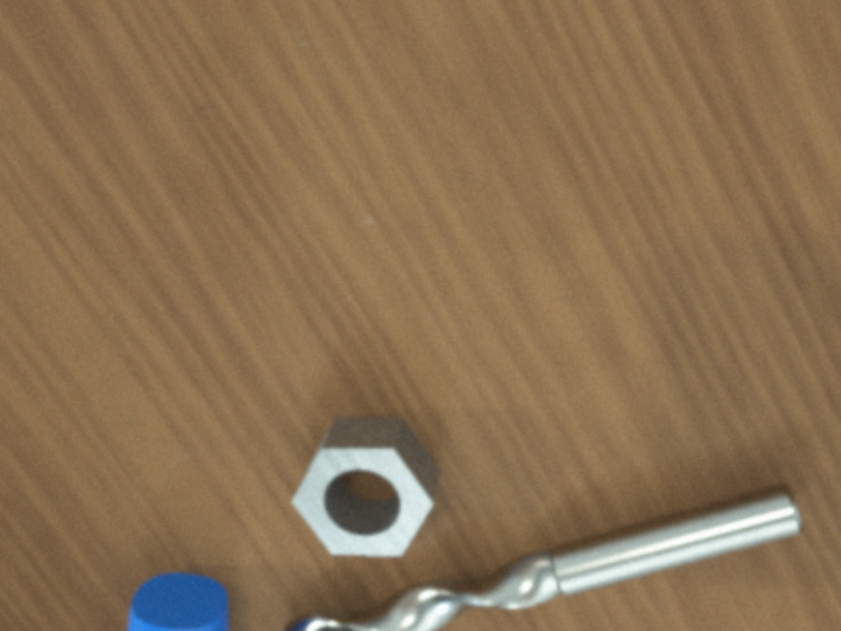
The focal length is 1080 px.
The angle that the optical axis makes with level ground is 65°.
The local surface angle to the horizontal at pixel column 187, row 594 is 90°.
